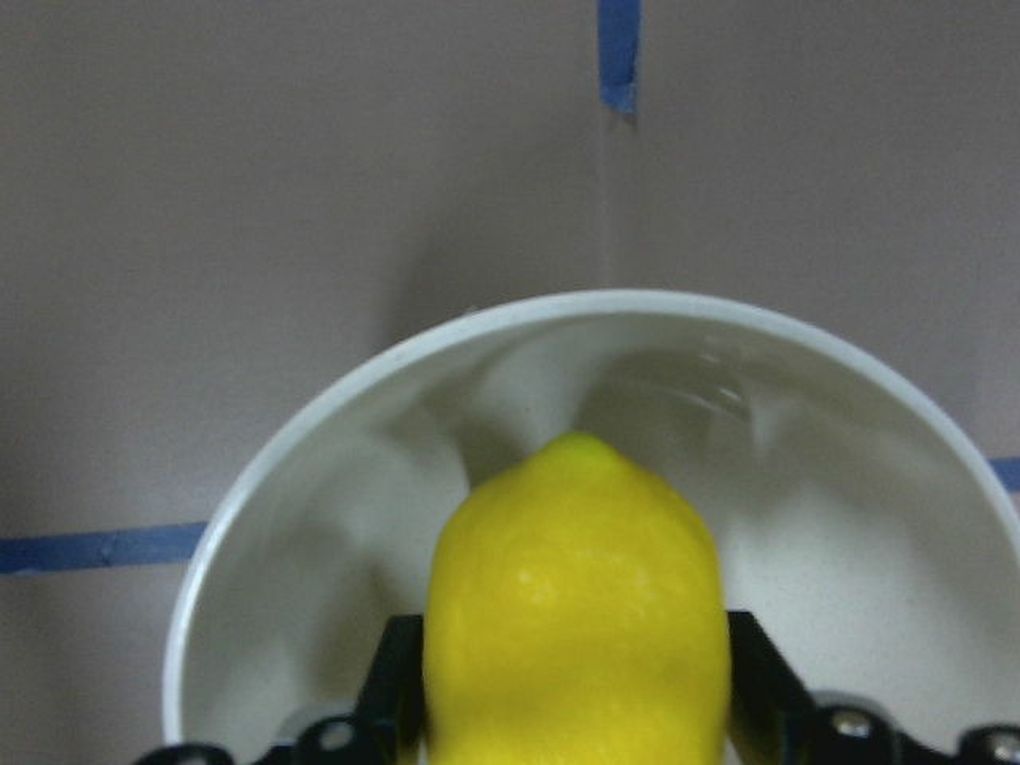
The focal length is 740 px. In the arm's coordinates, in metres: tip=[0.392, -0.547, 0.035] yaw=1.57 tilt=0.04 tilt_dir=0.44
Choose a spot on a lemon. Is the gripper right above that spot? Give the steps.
Lemon: pixel (579, 638)
Spot straight below the gripper: (567, 649)
Error right in the picture ≈ 0.000 m
Error up in the picture ≈ 0.020 m
Picture right, in the arm's axes = (cos(yaw), sin(yaw)) = (cos(1.57), sin(1.57)) = (0.001, 1.000)
Picture up, in the arm's axes = (-sin(yaw), cos(yaw)) = (-1.000, 0.001)
Move = error right · picture right + error up · picture up = 0.000 · (0.001, 1.000) + 0.020 · (-1.000, 0.001) = (-0.020, 0.000) m
New position = tip + move = (0.392, -0.547) + (-0.020, 0.000) = (0.372, -0.547) m
Length of the move = √((-0.020)² + 0.000²) = 0.02000 m
Lined up (within 0.02 m)? 0.02000 ≥ 0.02, so no
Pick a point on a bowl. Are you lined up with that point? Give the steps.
Bowl: pixel (866, 526)
Spot straight below the gripper: (567, 649)
Error right in the picture ≈ 0.081 m
Error up in the picture ≈ 0.014 m
Picture right, in the arm's axes = (cos(yaw), sin(yaw)) = (cos(1.57), sin(1.57)) = (0.001, 1.000)
Picture up, in the arm's axes = (-sin(yaw), cos(yaw)) = (-1.000, 0.001)
Move = error right · picture right + error up · picture up = 0.081 · (0.001, 1.000) + 0.014 · (-1.000, 0.001) = (-0.014, 0.081) m
New position = tip + move = (0.392, -0.547) + (-0.014, 0.081) = (0.378, -0.466) m
Length of the move = √((-0.014)² + 0.081²) = 0.082 m
Lined up (within 0.02 m)? 0.082 ≥ 0.02, so no
